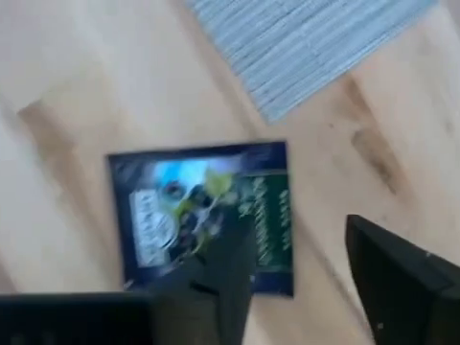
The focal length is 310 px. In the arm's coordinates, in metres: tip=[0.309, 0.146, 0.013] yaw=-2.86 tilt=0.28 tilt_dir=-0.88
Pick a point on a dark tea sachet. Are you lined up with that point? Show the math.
Dark tea sachet: at (204, 216)
Spot straight below the gripper: (308, 212)
Gap right in the image ~ -0.044 m
Gap up in the image ~ -0.002 m
Image right, in the arm's axes = (cos(yaw), sin(yaw)) = (cos(-2.86), sin(-2.86)) = (-0.961, -0.278)
Image up, in the arm's axes = (-sin(yaw), cos(yaw)) = (0.278, -0.961)
Move = gap right * image right + gap up * image up = -0.044 * (-0.961, -0.278) + (-0.002) * (0.278, -0.961) = (0.042, 0.014) m
Goal = tip + move = (0.309, 0.146) + (0.042, 0.014) = (0.351, 0.160) m
Distance to move = sqrt(0.042**2 + 0.014**2) = 0.044 m
Lined up (within 0.02 m)? 0.044 >= 0.02, so no
